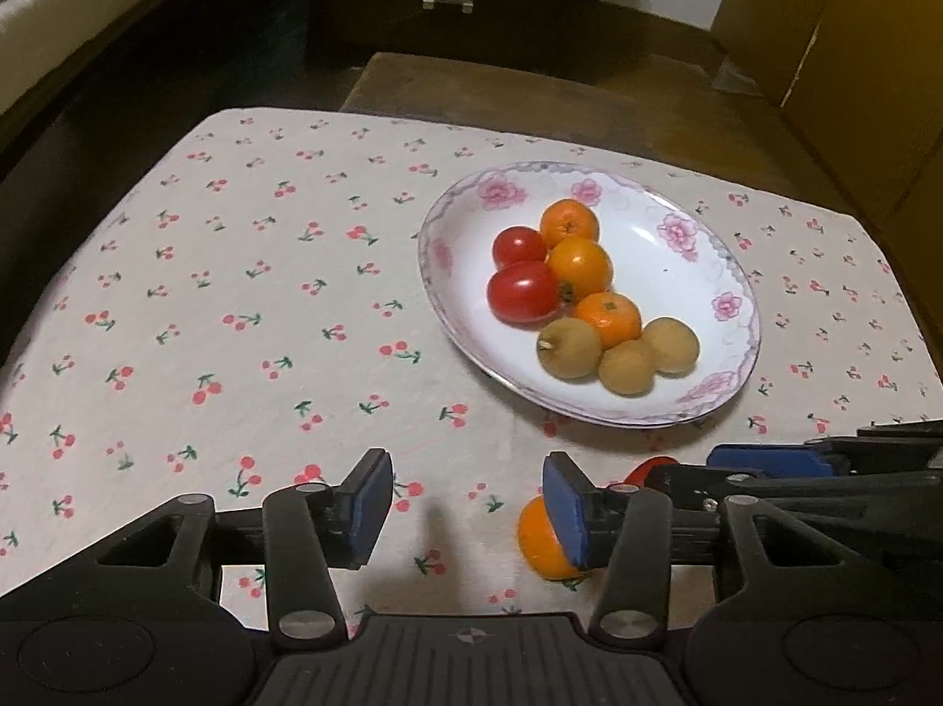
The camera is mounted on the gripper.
### Seen through the back of a slide of this image, which side holds the cherry-print cloth at <243, 331>, left or right?
Right.

### Should the operator aim the camera further left or right to push the cherry-print cloth at <243, 331> out of the frame sooner?
Right.

### Which way does the white flowered plate at <673, 265> travel if it's shoved inward, toward the photo's middle, right or left?
Left.

